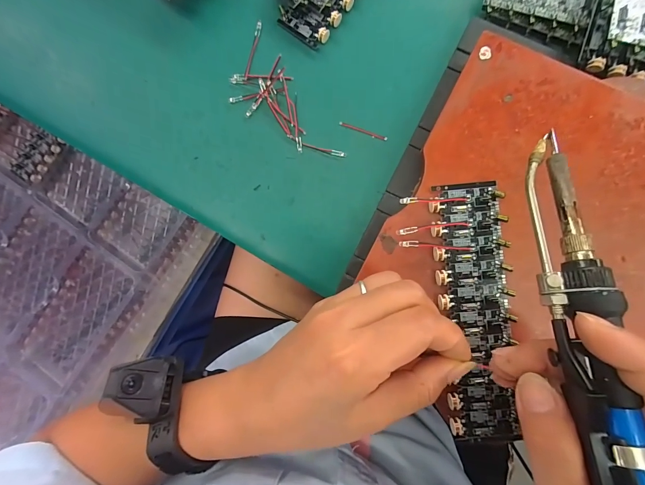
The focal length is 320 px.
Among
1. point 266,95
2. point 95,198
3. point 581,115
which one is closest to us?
point 581,115

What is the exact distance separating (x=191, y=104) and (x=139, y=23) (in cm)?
8.9

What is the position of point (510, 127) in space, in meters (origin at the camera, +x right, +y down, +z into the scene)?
(0.124, -0.076, 0.213)

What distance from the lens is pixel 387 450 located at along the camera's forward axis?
29.4 centimetres

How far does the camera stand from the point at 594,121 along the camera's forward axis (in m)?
0.21

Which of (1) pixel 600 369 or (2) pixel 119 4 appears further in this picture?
(2) pixel 119 4

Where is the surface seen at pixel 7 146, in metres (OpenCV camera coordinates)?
(-0.423, -0.129, 0.434)

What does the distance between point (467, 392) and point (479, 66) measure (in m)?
0.21

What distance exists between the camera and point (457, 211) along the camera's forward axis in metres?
0.21

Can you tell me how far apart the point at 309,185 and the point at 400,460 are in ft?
0.85

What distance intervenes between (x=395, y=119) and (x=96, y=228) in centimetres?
41.1

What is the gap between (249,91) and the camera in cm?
26.8

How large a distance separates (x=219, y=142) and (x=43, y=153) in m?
0.33

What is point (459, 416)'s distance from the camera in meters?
0.21

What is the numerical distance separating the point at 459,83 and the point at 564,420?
0.20 meters

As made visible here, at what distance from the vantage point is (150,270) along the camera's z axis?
414 mm

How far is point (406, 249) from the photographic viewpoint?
0.713 ft

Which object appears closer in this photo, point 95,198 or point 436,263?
point 436,263

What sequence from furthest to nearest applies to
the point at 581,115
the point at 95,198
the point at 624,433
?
the point at 95,198 > the point at 581,115 > the point at 624,433

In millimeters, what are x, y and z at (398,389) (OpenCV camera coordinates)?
(38, 74, 163)

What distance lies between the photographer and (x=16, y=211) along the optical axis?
1.427 ft

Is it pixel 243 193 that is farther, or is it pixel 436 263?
pixel 243 193

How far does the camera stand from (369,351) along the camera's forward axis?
0.14 metres
